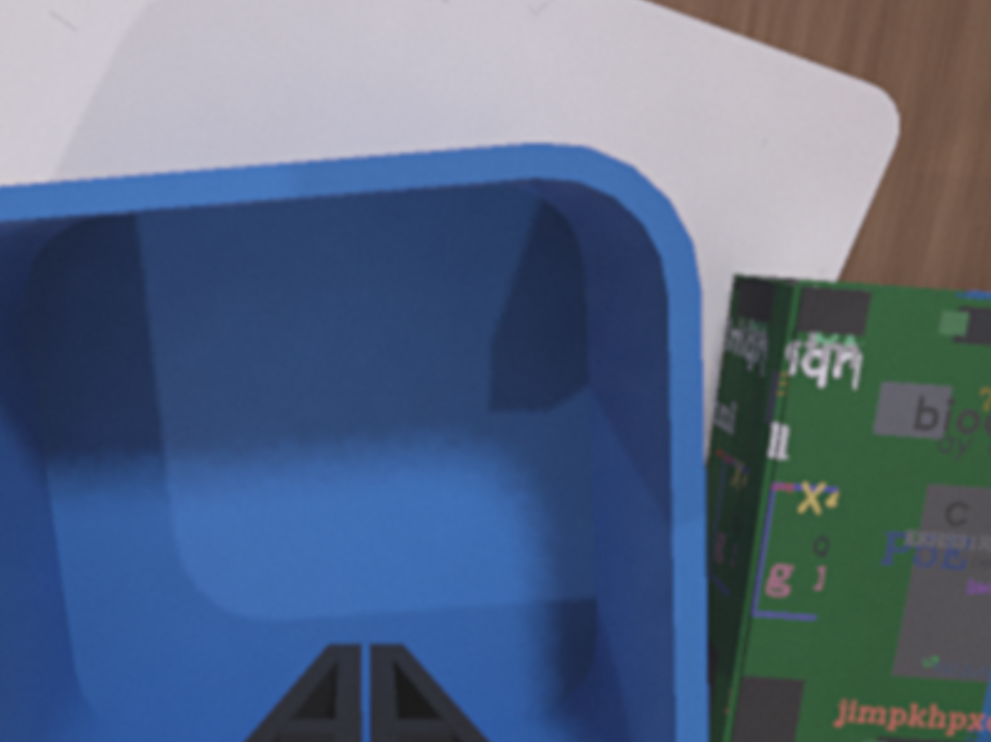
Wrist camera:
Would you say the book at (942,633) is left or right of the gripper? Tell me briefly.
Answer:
It's right for the book at (942,633).
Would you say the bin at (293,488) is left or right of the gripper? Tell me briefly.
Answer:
It's left for the bin at (293,488).
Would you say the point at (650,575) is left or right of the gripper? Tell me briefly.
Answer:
It's right for the point at (650,575).
